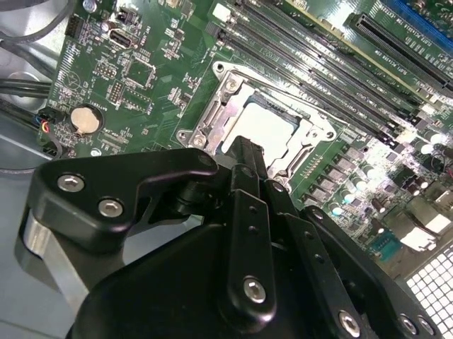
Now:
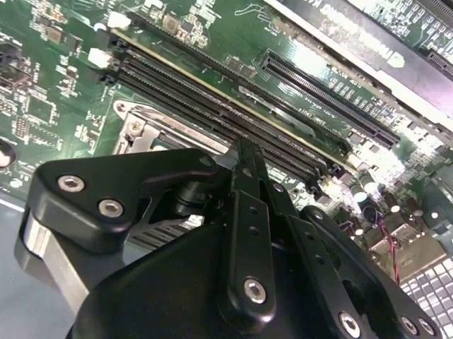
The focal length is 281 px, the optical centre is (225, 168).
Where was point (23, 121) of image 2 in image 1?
[119, 85]
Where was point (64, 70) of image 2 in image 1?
[172, 33]
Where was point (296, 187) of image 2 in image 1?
[366, 145]
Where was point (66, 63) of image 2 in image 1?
[175, 26]
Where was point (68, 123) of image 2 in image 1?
[163, 86]
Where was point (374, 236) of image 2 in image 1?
[435, 190]
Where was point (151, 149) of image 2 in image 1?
[243, 107]
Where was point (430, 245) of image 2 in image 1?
out of view
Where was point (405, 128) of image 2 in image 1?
out of view
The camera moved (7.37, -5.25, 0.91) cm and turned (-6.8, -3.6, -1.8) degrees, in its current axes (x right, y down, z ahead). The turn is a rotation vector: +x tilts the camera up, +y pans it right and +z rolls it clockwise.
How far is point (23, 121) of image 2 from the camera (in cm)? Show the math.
In image 1: (119, 85)
Lens distortion: small
With the camera's turn undone = (119, 85) rotated by (6.8, 3.6, 1.8) degrees = (138, 46)
Parallax in x = 138 − 23 = 115 px
Pixels from centre = 138 − 225 = -87 px
Depth = (focal length × move right − pixels from centre × move ahead) ÷ parallax = (281 × 7.37 − (-87) × 0.91) ÷ 115 = (2070.97 − (-79.17)) ÷ 115 = 2150.14 ÷ 115 = 18.7 cm
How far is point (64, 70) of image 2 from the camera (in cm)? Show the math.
In image 1: (172, 33)
Lens distortion: small
With the camera's turn undone = (172, 33) rotated by (6.8, 3.6, 1.8) degrees = (192, -11)
Parallax in x = 192 − 64 = 128 px
Pixels from centre = 192 − 225 = -33 px
Depth = (focal length × move right − pixels from centre × move ahead) ÷ parallax = (281 × 7.37 − (-33) × 0.91) ÷ 128 = (2070.97 − (-30.03)) ÷ 128 = 2101 ÷ 128 = 16.4 cm
